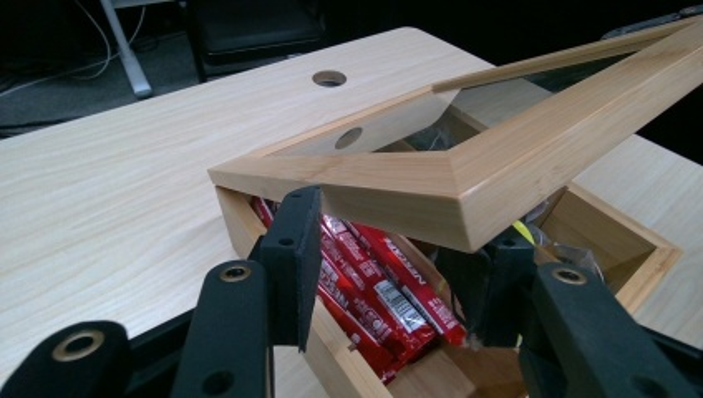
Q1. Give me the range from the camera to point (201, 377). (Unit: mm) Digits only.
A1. 48

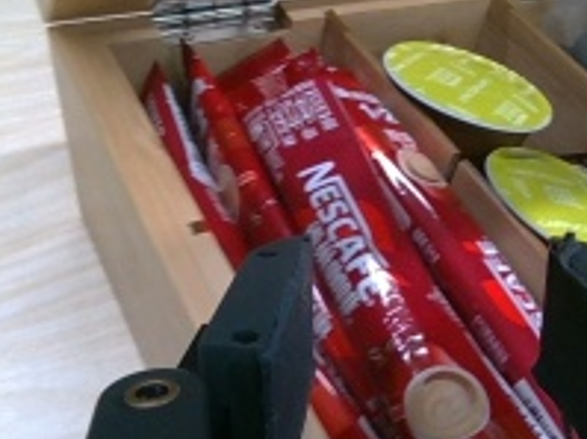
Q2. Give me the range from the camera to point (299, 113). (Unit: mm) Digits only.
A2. 162

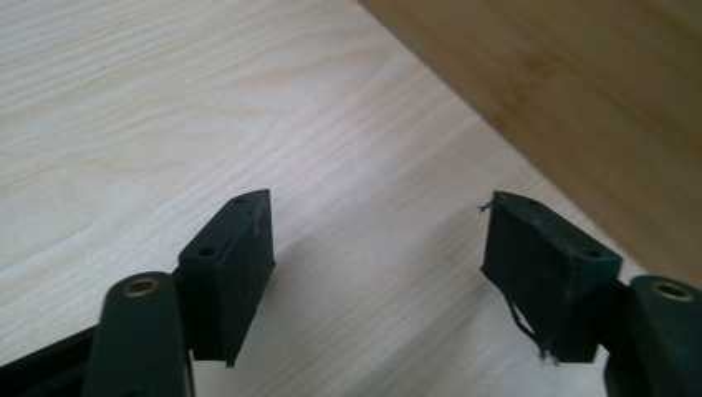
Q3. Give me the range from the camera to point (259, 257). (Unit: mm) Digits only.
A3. 82

